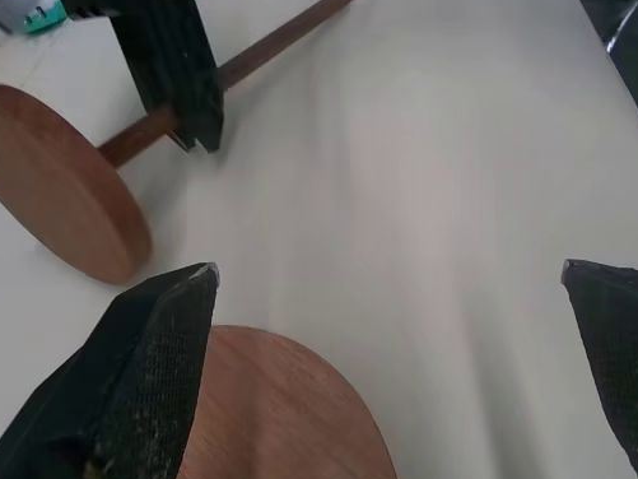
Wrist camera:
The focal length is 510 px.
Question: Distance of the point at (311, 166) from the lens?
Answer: 25.0 cm

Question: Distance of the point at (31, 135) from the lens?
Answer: 17.5 cm

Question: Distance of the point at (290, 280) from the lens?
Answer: 21.3 cm

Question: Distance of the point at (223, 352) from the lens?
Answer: 19.0 cm

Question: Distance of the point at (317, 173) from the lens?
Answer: 24.6 cm

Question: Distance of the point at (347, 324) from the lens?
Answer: 19.5 cm

